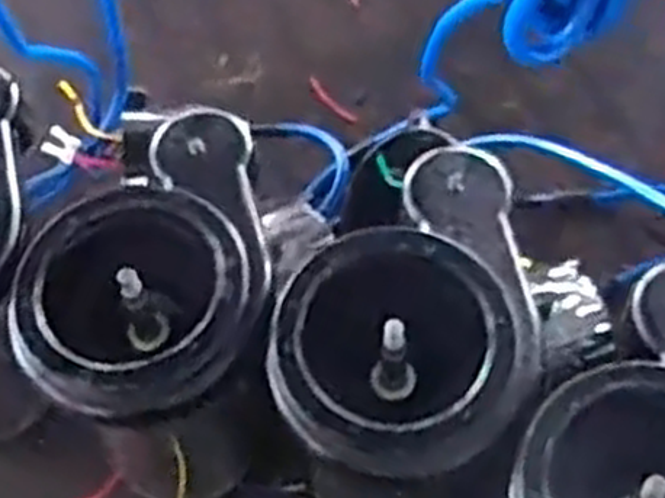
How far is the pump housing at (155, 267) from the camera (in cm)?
54.7
